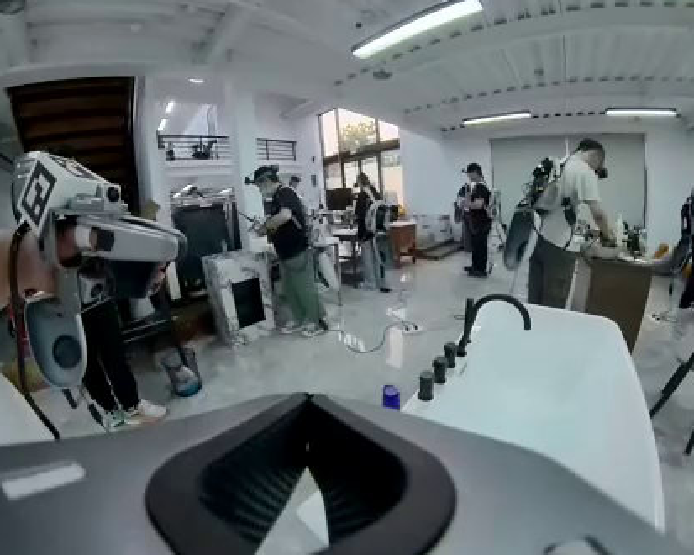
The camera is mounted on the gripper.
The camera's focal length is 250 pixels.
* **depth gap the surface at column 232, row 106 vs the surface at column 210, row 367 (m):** 0.36
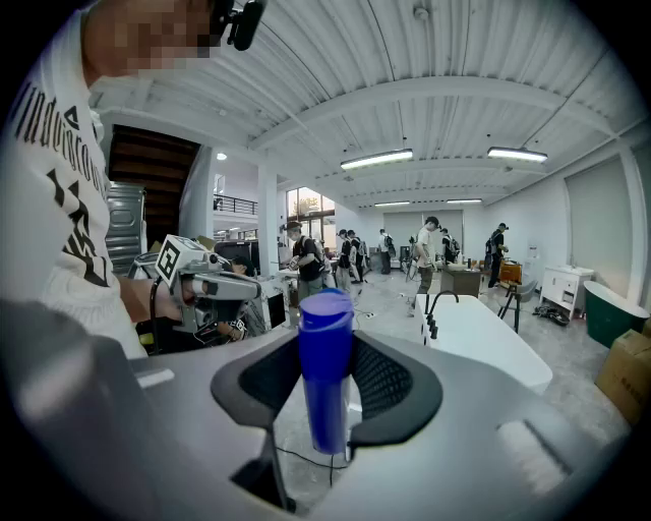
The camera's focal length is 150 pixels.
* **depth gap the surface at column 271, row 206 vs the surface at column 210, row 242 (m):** 0.80
